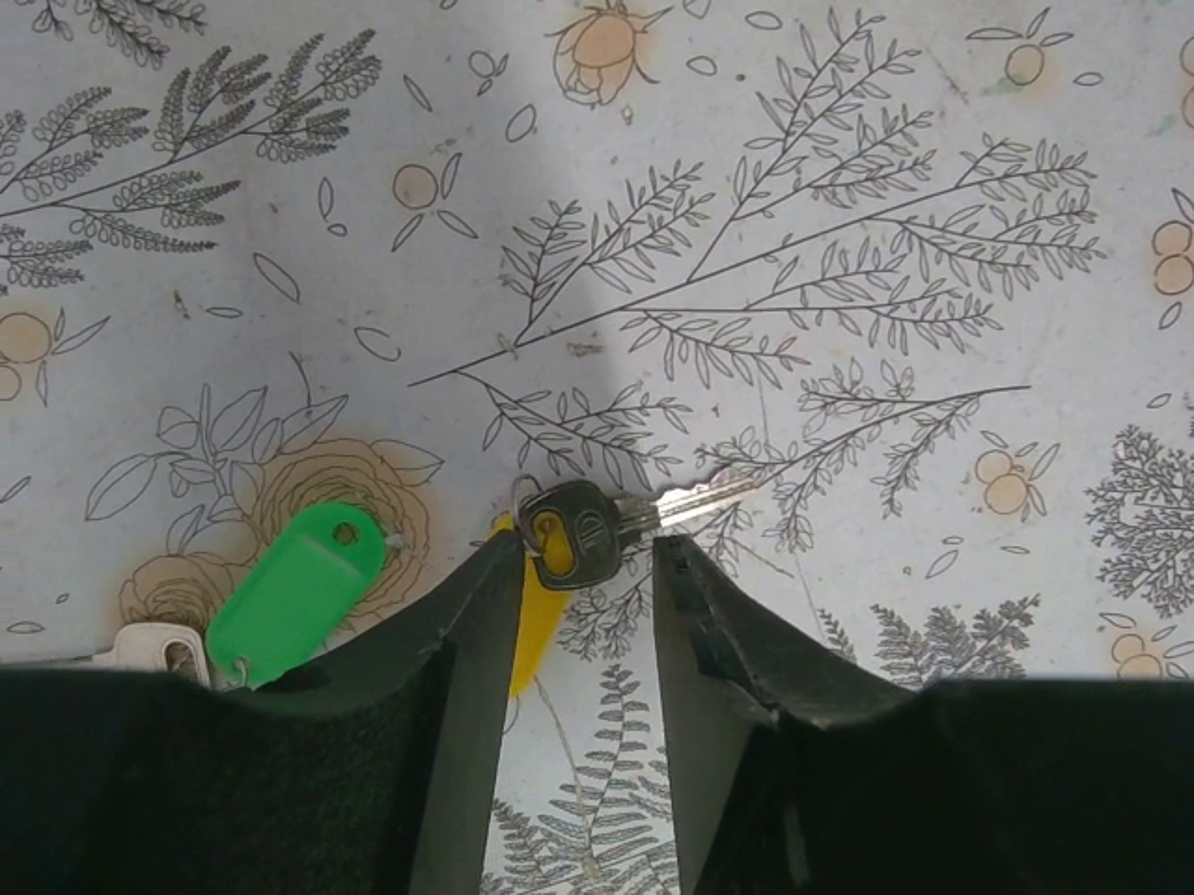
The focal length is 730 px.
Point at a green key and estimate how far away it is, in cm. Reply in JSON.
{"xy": [325, 558], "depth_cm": 15.9}
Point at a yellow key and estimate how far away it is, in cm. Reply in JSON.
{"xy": [545, 605], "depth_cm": 16.7}
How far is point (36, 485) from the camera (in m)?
0.158
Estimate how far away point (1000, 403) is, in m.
0.165
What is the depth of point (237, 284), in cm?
15.3
